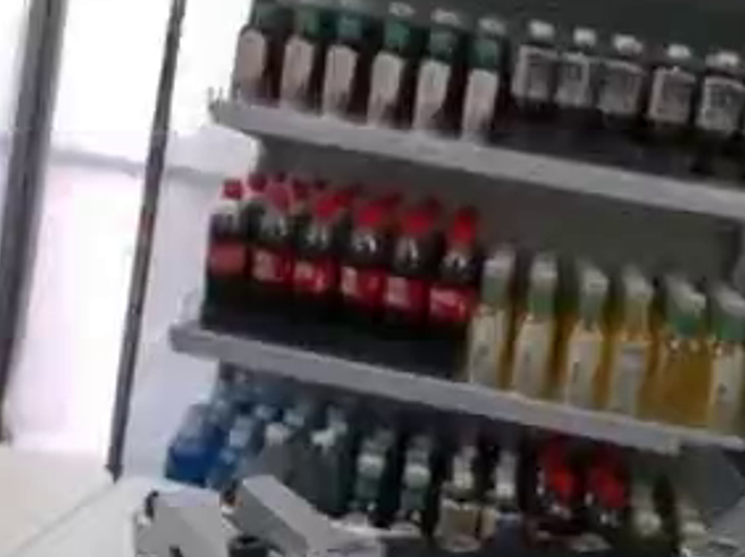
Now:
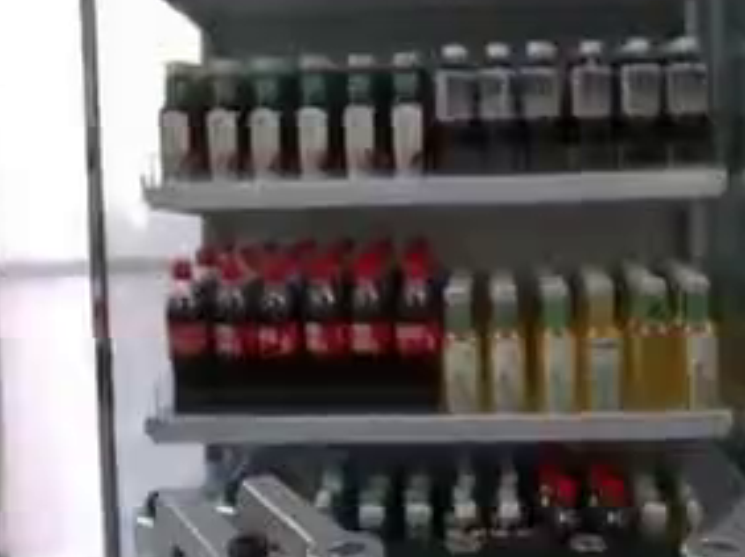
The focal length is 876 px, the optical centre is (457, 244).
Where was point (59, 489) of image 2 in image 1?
[71, 376]
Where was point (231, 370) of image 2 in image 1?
[261, 297]
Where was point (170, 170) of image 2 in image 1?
[239, 88]
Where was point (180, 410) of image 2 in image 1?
[205, 325]
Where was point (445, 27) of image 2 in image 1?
[536, 2]
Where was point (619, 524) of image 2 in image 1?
[614, 525]
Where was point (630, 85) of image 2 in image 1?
[710, 98]
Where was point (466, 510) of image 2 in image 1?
[463, 481]
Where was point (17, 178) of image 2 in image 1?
[88, 67]
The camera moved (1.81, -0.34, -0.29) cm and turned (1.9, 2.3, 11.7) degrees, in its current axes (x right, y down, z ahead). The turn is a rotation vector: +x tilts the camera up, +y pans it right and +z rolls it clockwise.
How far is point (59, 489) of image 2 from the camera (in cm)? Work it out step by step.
Match in image 1: (71, 376)
Lens distortion: small
Corrected for the turn = (71, 376) rotated by (-1.9, -2.3, -11.7) degrees = (65, 490)
Shift in x = 65 - 59 = 6 px, too small to triangulate
Depth by eye ~ 200.6 cm
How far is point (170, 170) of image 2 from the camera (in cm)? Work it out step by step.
Match in image 1: (239, 88)
Lens distortion: small
Corrected for the turn = (239, 88) rotated by (-1.9, -2.3, -11.7) degrees = (178, 167)
Shift in x = 178 - 170 = 8 px, too small to triangulate
Depth by eye ~ 136.5 cm
